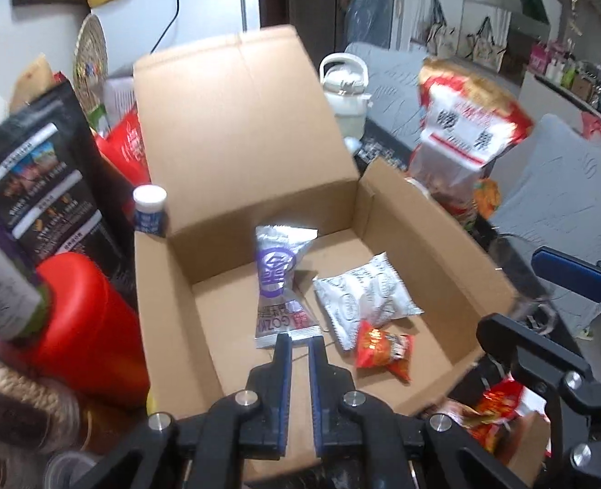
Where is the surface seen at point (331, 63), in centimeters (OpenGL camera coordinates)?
(6.5, 38.4, -50.1)

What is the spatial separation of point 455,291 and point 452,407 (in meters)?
0.11

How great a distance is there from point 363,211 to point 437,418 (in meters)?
0.31

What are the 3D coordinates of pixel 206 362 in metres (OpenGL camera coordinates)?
(-0.087, -0.107, -0.231)

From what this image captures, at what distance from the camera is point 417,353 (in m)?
0.27

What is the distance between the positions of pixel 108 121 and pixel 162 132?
8.94 inches

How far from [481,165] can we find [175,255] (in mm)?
388

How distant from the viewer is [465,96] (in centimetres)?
29.0

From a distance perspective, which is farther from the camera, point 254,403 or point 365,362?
point 365,362

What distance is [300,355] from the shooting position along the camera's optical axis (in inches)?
10.62

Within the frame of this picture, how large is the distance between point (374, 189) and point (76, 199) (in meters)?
0.32

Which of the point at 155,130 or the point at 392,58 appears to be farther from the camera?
the point at 392,58

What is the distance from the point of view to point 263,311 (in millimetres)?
276

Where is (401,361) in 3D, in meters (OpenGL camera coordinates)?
(0.100, -0.113, -0.247)

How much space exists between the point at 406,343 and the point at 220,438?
0.24 metres

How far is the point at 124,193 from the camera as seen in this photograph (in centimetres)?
24.7

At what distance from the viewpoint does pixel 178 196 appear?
27.2 centimetres

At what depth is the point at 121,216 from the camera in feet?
0.84

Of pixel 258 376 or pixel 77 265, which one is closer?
pixel 258 376

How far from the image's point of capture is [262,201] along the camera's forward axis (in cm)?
29.9

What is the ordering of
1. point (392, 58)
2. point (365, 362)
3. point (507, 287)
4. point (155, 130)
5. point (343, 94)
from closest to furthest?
point (507, 287), point (365, 362), point (155, 130), point (343, 94), point (392, 58)

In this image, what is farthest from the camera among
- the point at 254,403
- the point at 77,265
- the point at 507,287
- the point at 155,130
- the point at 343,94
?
the point at 343,94

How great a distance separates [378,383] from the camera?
9.84 inches
